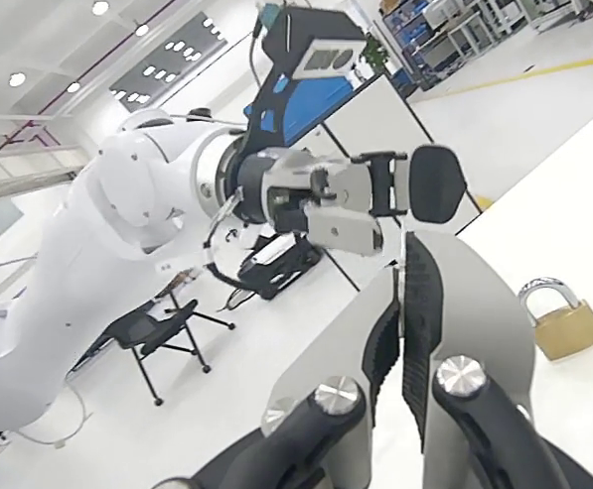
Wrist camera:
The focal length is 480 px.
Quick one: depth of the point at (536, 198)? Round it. About 20 inches.
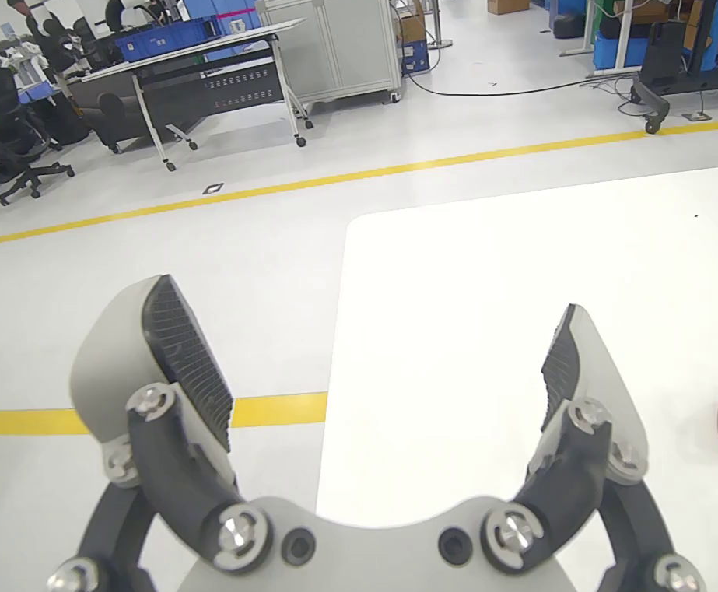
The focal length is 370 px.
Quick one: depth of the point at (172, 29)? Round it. About 92 inches.
